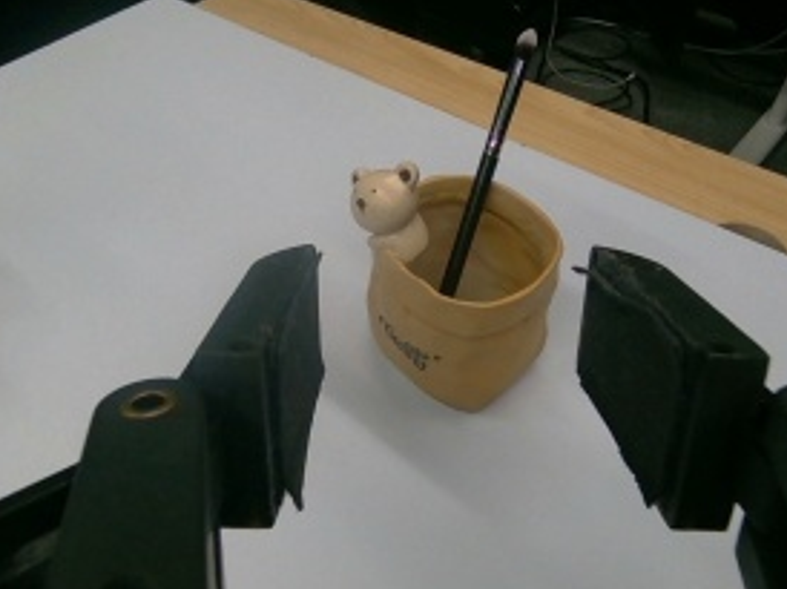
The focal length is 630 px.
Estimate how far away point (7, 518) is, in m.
0.063
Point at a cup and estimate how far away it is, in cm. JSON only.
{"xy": [460, 340], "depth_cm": 24.3}
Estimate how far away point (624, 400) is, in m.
0.087
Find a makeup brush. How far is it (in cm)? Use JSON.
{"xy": [527, 41], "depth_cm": 25.3}
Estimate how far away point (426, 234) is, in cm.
25.2
